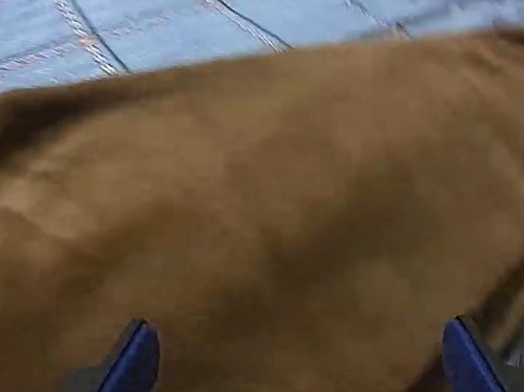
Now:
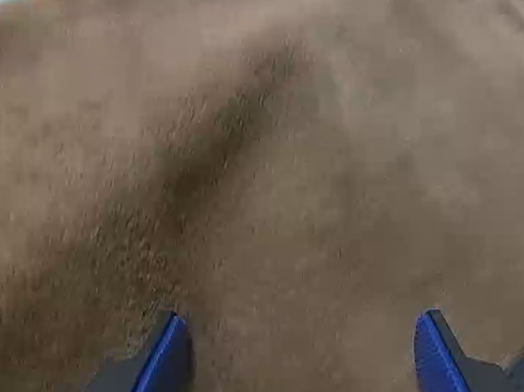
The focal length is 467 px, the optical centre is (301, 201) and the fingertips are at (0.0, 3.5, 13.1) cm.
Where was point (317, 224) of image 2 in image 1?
[362, 255]
